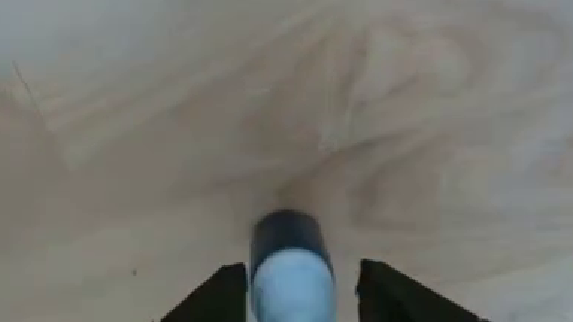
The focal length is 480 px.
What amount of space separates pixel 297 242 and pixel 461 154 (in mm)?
50

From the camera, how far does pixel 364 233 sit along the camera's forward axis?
0.407ft

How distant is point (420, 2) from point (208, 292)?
0.248 feet

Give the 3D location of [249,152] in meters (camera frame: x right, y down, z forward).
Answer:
(-0.009, -0.002, 0.116)

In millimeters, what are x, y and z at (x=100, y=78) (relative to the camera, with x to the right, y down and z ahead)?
(-42, -19, 108)

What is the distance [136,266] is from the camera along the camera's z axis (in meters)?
0.123

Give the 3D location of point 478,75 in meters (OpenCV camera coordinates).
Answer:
(0.043, -0.019, 0.113)

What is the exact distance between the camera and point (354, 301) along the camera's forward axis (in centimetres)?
12.9

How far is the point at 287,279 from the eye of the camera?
8.5 cm

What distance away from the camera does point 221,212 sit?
12.0cm

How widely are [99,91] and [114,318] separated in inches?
2.44

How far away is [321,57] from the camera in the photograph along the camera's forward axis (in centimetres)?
11.0

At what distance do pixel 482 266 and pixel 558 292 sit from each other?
23 millimetres

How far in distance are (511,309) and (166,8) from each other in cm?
11.7

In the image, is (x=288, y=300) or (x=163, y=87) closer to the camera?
(x=288, y=300)

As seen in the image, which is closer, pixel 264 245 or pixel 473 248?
pixel 264 245

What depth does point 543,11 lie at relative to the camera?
110 millimetres

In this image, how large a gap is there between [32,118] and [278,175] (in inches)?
2.35

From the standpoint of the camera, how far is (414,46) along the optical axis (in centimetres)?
11.1

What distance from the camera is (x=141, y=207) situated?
118 millimetres
